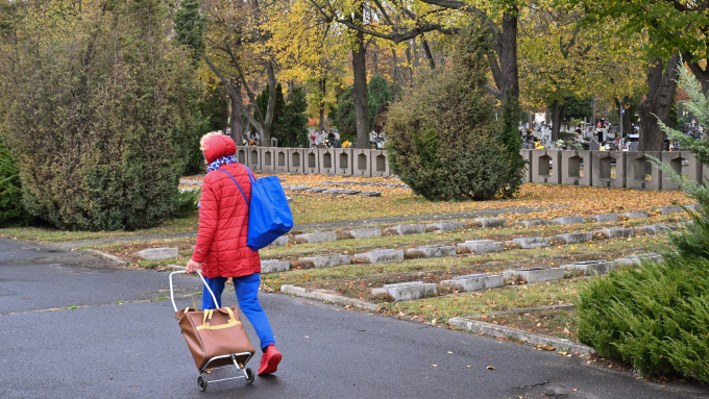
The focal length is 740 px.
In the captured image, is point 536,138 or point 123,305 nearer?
point 123,305

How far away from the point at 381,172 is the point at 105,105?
18563 millimetres

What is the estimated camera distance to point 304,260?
35.6 ft

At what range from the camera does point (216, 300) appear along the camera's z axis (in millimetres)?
5852

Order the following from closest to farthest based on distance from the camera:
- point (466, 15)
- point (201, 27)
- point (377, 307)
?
point (377, 307) < point (201, 27) < point (466, 15)

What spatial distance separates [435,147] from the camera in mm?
20047

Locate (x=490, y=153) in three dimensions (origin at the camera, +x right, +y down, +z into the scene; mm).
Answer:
(3645, -1229, 19875)

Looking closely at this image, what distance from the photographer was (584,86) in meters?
42.1

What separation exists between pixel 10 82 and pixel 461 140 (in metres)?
11.0

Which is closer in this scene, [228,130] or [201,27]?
[201,27]

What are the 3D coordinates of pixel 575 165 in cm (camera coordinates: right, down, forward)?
(800, -125, 2691)

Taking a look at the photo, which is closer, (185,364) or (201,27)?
(185,364)

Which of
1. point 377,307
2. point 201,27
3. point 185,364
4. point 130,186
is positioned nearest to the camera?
point 185,364

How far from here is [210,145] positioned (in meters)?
5.81

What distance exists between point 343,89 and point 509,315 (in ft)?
162

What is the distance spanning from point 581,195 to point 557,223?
7623 millimetres

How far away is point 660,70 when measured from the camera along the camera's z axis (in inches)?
1021

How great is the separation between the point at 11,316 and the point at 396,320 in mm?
4040

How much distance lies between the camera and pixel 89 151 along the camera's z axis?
48.3ft

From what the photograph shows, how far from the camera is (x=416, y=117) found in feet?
67.2

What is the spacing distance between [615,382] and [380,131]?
184ft

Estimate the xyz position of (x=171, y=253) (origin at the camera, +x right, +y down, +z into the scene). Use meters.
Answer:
(-2.91, 0.86, 11.81)

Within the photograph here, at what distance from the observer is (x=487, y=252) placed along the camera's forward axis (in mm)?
11672
